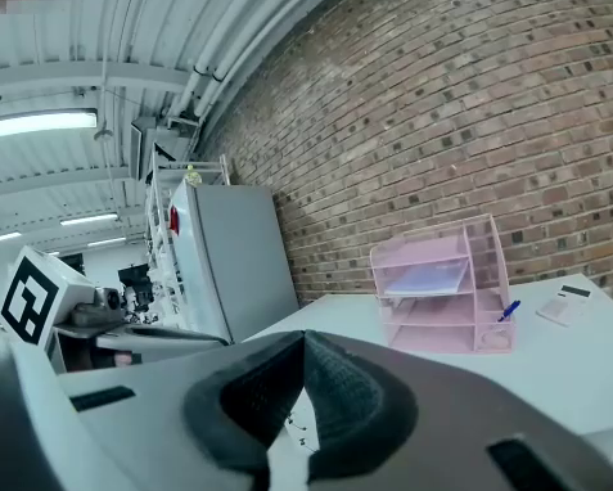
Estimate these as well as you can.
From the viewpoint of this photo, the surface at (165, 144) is 173.4 centimeters away.
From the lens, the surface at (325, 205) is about 102.9 centimeters away.
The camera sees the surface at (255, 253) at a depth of 106.0 centimeters.
